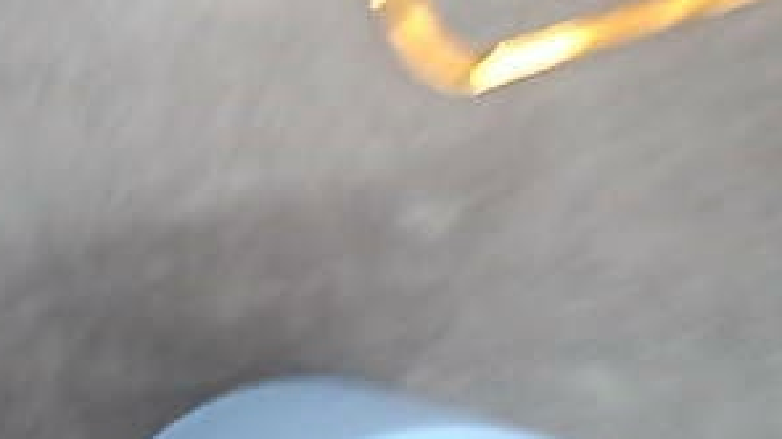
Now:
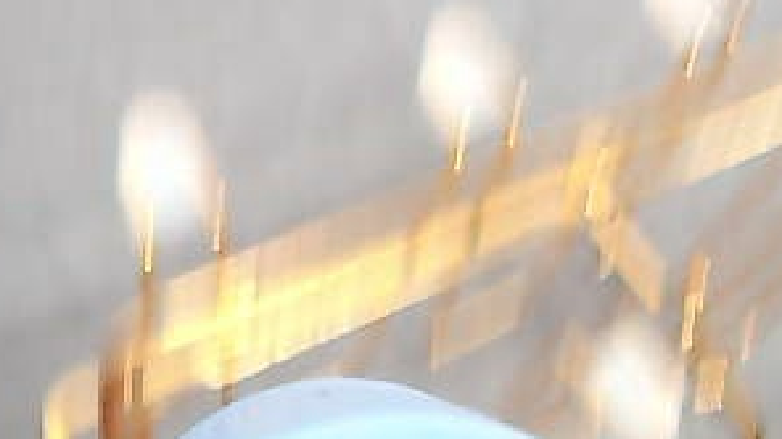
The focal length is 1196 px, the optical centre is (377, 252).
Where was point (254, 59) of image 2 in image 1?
out of view
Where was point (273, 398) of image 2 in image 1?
moved
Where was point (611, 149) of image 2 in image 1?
out of view
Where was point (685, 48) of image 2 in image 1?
out of view
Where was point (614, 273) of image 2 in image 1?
out of view
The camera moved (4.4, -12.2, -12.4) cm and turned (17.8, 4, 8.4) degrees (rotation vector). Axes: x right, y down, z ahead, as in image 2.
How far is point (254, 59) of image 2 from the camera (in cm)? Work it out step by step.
Match in image 1: out of view, so can't triangulate
Estimated depth ≈ 50.7 cm
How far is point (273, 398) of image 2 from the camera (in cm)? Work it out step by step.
Match in image 1: it moved, so can't triangulate
Estimated depth ≈ 11.7 cm
